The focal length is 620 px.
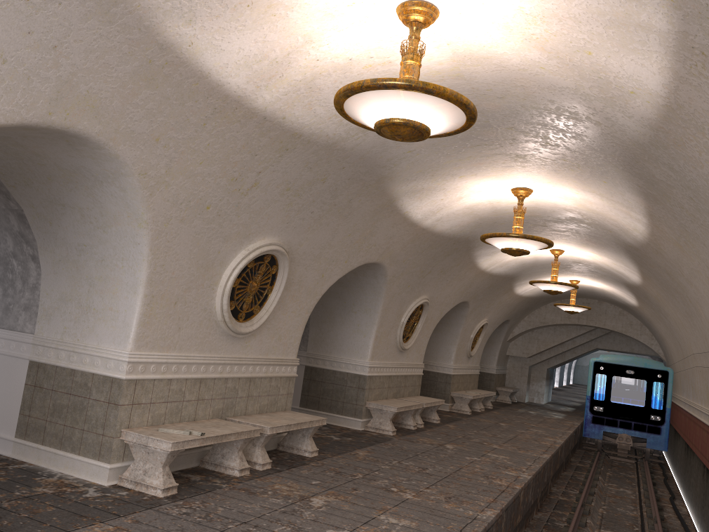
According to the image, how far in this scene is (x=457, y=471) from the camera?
8.61 m

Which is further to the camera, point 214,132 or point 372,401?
point 372,401

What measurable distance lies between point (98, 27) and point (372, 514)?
4.73 m

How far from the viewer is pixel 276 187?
6.61 m

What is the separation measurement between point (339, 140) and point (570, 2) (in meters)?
3.06

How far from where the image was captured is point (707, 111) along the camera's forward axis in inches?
153

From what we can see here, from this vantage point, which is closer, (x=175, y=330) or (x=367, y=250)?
(x=175, y=330)

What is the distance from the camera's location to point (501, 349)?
22.4 m

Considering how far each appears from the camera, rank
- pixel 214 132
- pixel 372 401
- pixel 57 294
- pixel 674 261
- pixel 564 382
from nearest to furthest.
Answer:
pixel 214 132 → pixel 57 294 → pixel 674 261 → pixel 372 401 → pixel 564 382

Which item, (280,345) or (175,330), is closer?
(175,330)

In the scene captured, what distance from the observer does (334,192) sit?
7.42 m

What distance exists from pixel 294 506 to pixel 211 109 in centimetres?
368

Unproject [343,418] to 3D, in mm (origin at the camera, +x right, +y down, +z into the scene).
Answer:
(-204, 2777, 11319)

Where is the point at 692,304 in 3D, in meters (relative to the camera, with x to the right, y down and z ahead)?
(5.07, 0.57, 9.33)

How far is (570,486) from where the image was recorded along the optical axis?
1387 centimetres

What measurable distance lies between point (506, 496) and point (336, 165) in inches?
174

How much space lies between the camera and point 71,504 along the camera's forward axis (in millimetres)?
5074

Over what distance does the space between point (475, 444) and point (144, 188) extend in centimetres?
817

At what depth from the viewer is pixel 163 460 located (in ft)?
18.6

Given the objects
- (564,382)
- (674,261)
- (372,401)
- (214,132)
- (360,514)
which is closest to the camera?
(214,132)

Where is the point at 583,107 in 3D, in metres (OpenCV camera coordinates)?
(1.95, -1.35, 5.30)

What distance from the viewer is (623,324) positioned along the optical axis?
21207 millimetres

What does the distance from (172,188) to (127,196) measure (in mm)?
390
